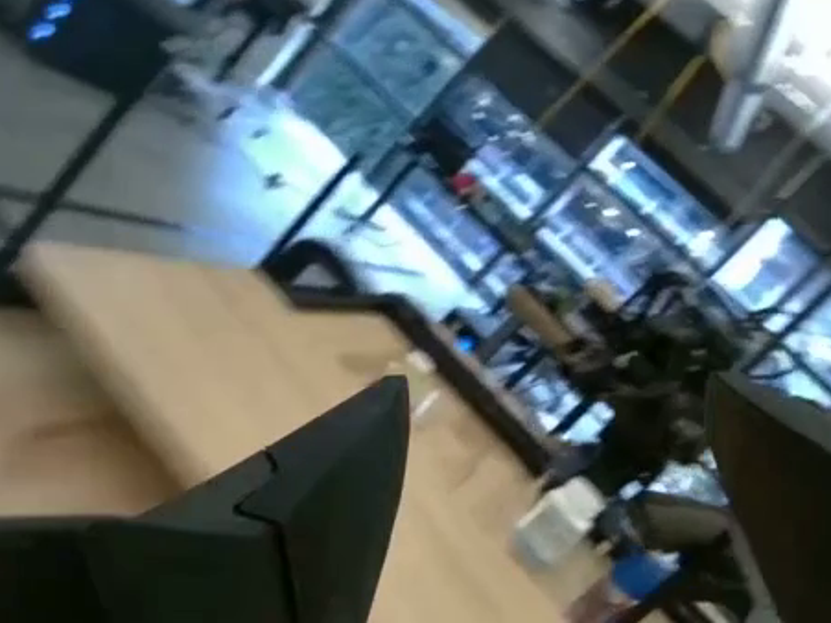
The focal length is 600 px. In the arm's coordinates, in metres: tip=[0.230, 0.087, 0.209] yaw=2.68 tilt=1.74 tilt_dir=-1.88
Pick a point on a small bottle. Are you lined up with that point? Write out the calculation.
Small bottle: at (638, 574)
Going straight down, the gripper lands: below the image
Error right in the image ≈ 0.247 m
Error up in the image ≈ 0.354 m
Image right, in the arm's axes = (cos(yaw), sin(yaw)) = (cos(2.68), sin(2.68)) = (-0.895, 0.445)
Image up, in the arm's axes = (-sin(yaw), cos(yaw)) = (-0.445, -0.895)
Move = error right × image right + error up × image up = 0.247 × (-0.895, 0.445) + 0.354 × (-0.445, -0.895) = (-0.379, -0.207) m
Target = tip + move = (0.230, 0.087) + (-0.379, -0.207) = (-0.149, -0.120) m
Distance to move = √((-0.379)² + (-0.207)²) = 0.432 m
Lined up (within 0.02 m)? 0.432 ≥ 0.02, so no
